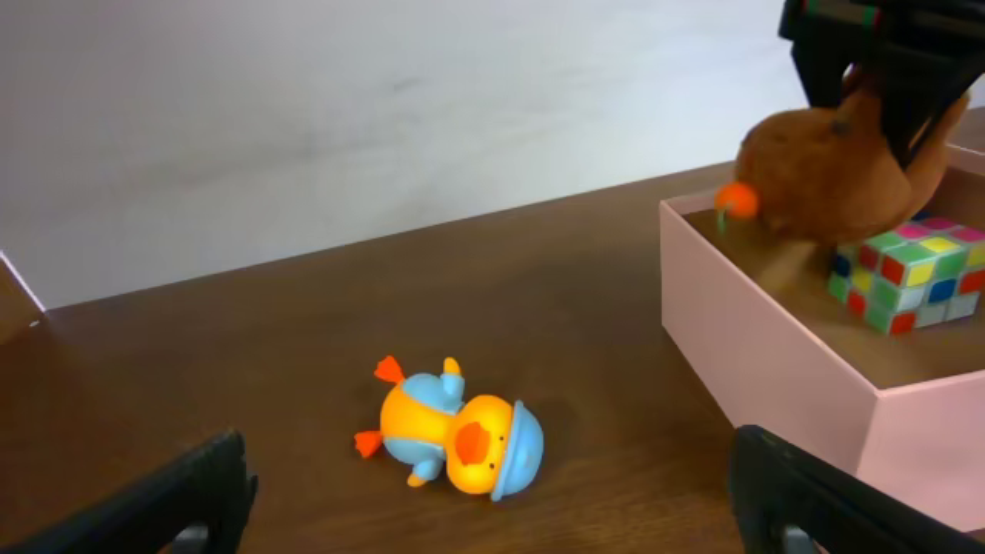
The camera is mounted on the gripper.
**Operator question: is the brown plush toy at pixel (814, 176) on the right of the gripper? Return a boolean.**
True

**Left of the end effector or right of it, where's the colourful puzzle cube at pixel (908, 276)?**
Confirmed: right.

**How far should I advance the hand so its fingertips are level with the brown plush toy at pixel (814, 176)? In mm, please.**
172mm or so.

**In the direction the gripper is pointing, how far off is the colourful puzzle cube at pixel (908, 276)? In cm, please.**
19.9cm in the pointing direction.

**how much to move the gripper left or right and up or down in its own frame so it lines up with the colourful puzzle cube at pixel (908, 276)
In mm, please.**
Move 250mm right and 58mm down.

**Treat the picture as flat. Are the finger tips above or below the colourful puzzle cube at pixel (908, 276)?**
The finger tips appear below the colourful puzzle cube at pixel (908, 276) in the picture.

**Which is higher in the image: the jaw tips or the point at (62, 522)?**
In the image, the jaw tips appear higher than the point at (62, 522).

